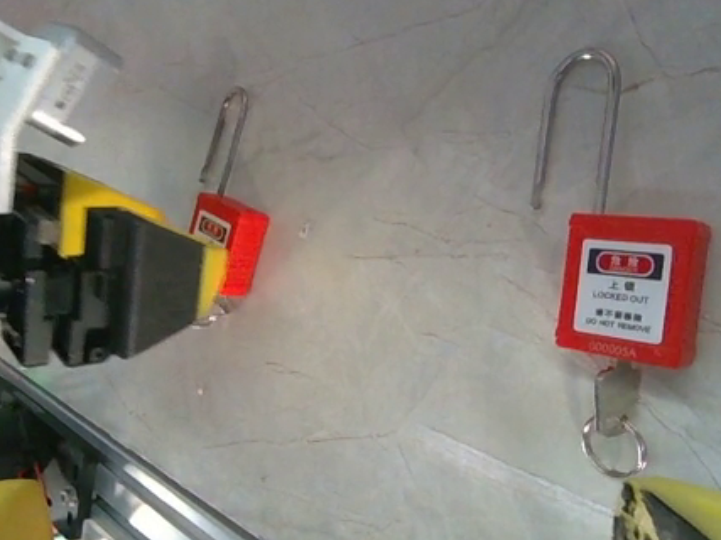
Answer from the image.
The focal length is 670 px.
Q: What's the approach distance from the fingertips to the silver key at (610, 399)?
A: 10.9 cm
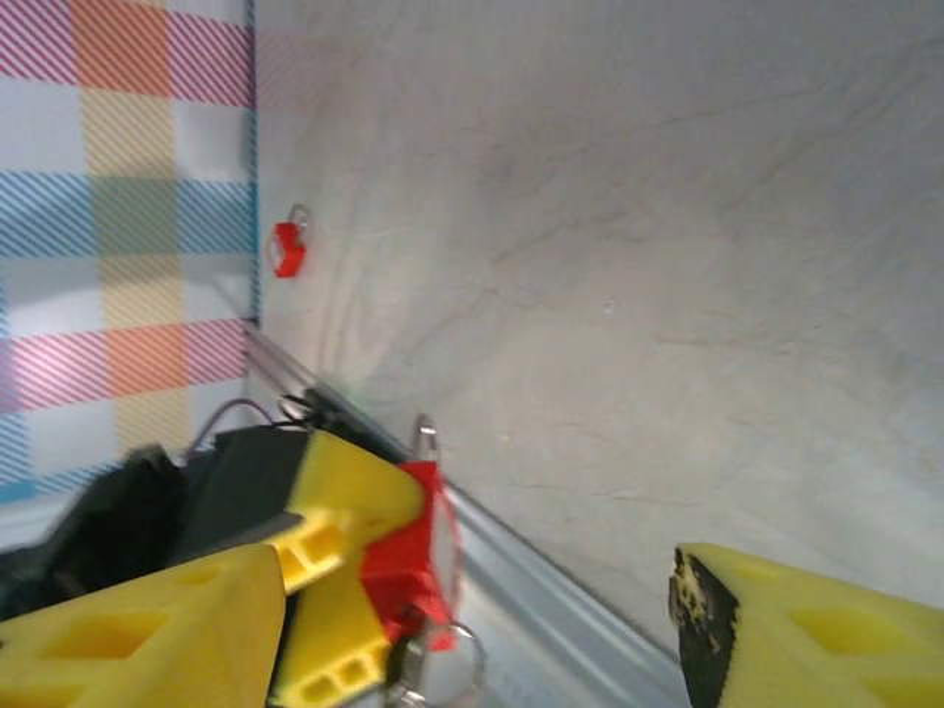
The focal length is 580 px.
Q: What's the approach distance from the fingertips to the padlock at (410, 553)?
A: 5.2 cm
